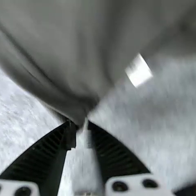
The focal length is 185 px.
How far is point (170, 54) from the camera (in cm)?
15.0
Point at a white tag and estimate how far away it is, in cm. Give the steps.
Position in the image: (138, 70)
Endpoints: (128, 76), (147, 64)
Span in the image = √((147 - 128)² + (76 - 64)²) = 22 px
Real span ≈ 1.9 cm
Depth = focal length × real span / span in the image = 185 × 1.9 / 22 = 16.0 cm
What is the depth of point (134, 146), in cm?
20.3
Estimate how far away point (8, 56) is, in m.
0.151
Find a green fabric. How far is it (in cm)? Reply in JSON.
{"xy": [72, 61], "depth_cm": 15.4}
